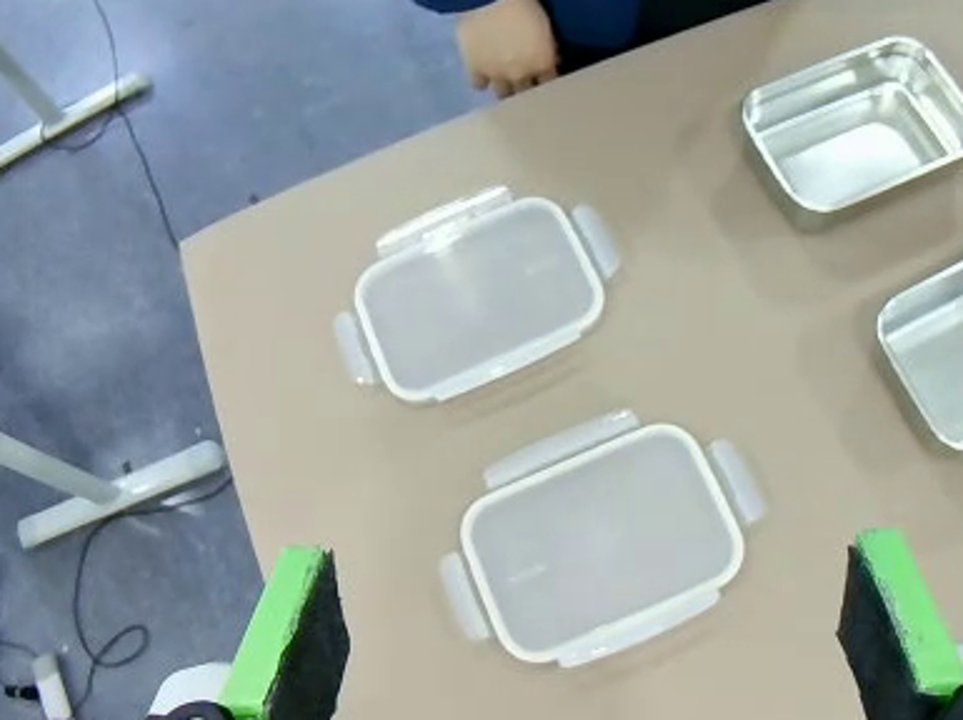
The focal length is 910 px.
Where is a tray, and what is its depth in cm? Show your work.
Position in the image: (849, 128)
Edges: (831, 61), (893, 187)
Apparent size = √((893 − 831)² + (187 − 61)²) = 140 px
Actual size ≈ 12.1 cm
Distance = focal length × actual size ÷ apparent size = 910 × 12.1 ÷ 140 = 78.7 cm
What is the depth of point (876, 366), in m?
0.680
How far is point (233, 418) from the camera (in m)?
0.698
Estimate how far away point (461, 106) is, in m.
1.880
